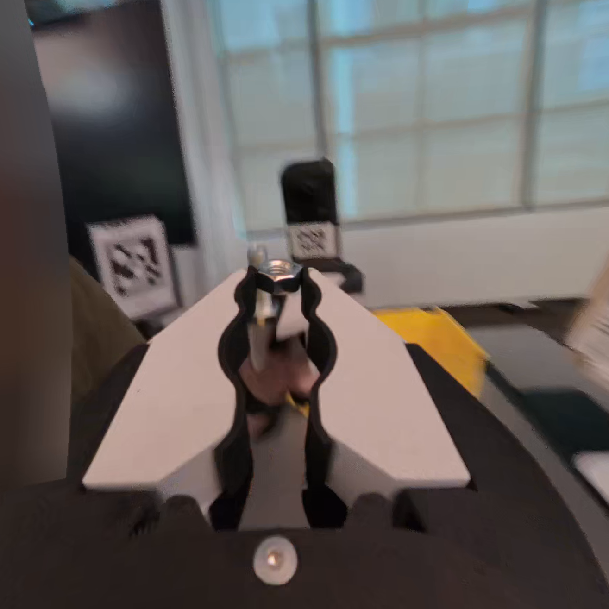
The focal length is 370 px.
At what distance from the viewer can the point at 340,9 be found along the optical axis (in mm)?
2644

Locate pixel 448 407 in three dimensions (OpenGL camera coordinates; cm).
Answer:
(2.9, -2.1, -7.9)

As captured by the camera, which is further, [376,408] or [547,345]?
[547,345]

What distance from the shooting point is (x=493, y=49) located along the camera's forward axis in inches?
106.02

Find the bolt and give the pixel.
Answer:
(264, 306)

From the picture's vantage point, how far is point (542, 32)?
265.4cm

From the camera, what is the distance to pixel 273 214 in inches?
120.79

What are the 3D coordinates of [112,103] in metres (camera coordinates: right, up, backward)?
(-0.784, 0.814, -1.448)

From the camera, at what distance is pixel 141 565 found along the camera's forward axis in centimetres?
4.9

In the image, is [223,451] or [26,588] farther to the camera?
[223,451]

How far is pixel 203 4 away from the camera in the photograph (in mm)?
2586

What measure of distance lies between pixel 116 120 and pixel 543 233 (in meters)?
2.986

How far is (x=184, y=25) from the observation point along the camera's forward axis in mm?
2502

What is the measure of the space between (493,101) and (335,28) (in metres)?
1.262

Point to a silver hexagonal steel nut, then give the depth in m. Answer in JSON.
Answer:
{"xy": [277, 274], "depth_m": 0.135}

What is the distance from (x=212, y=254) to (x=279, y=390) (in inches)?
106.68

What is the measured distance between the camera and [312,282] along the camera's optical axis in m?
0.120

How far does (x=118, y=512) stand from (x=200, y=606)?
2.1 cm
